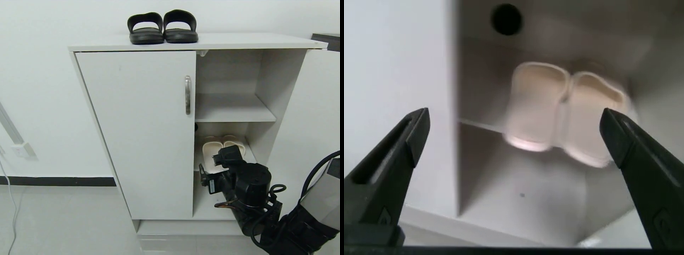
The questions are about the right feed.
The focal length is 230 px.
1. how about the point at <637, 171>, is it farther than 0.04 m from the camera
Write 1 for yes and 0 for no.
1
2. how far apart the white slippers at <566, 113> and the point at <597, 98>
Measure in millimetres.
about 57 mm
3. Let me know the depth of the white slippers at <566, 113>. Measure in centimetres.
about 35.1 cm
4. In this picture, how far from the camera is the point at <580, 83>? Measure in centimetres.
about 37.1 cm
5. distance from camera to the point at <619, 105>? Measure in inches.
about 14.2 in
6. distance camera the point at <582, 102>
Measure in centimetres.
about 35.8 cm
